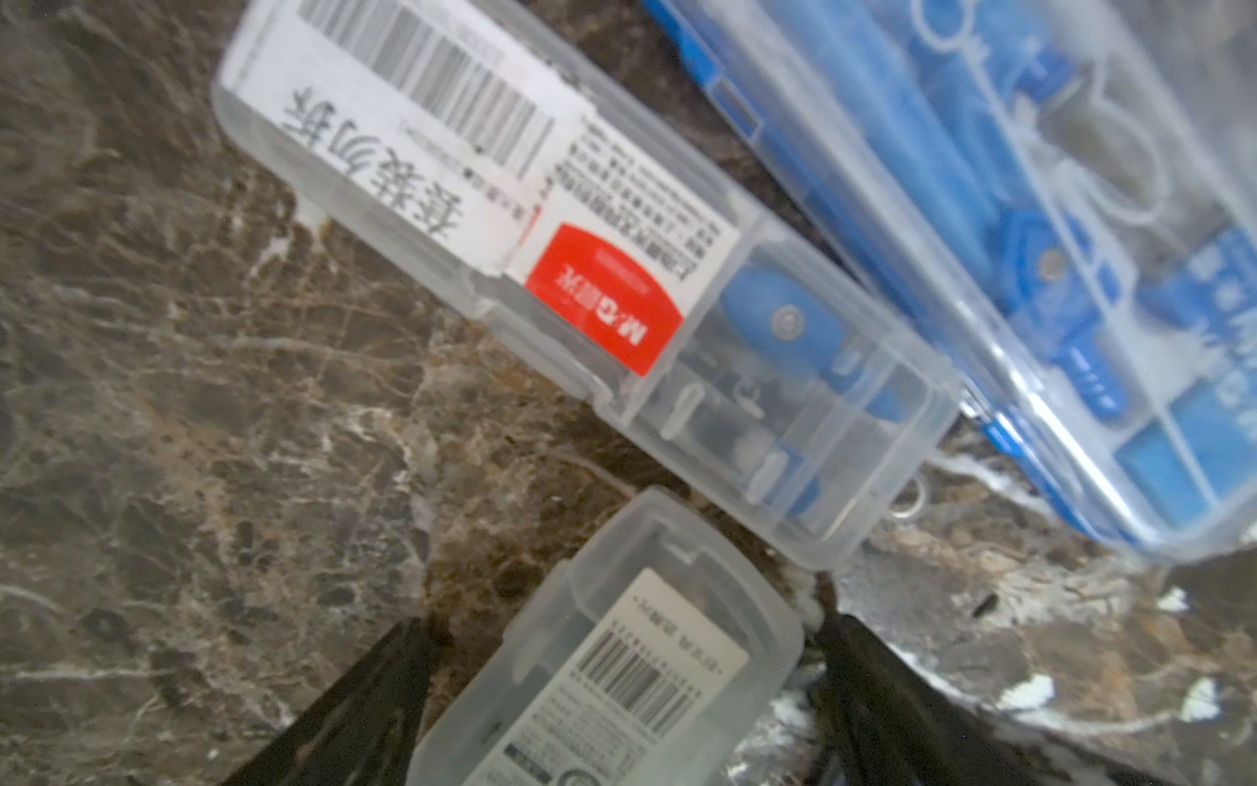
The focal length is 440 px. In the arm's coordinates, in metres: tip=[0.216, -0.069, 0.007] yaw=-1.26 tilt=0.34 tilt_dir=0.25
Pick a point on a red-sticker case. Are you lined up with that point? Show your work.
Red-sticker case: at (598, 298)
Spot straight below the gripper: (623, 636)
Gap right in the picture ≈ -0.004 m
Gap up in the picture ≈ 0.066 m
Picture right, in the arm's axes = (cos(yaw), sin(yaw)) = (cos(-1.26), sin(-1.26)) = (0.306, -0.952)
Picture up, in the arm's axes = (-sin(yaw), cos(yaw)) = (0.952, 0.306)
Move = gap right × picture right + gap up × picture up = -0.004 × (0.306, -0.952) + 0.066 × (0.952, 0.306) = (0.062, 0.024) m
New position = tip + move = (0.216, -0.069) + (0.062, 0.024) = (0.278, -0.045) m
Length of the move = √(0.062² + 0.024²) = 0.066 m
Lined up (within 0.02 m)? 0.066 ≥ 0.02, so no
